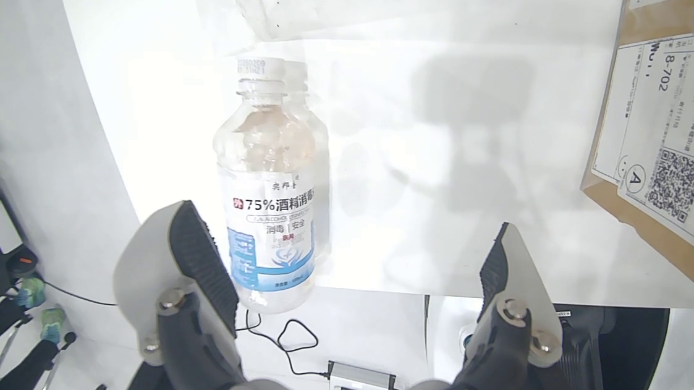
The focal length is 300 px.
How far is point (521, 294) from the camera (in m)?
0.091
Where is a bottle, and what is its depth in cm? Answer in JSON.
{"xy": [263, 146], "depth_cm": 18.1}
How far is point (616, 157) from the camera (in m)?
0.157
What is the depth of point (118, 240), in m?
1.192
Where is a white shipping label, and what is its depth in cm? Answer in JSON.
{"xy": [650, 153], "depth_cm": 13.1}
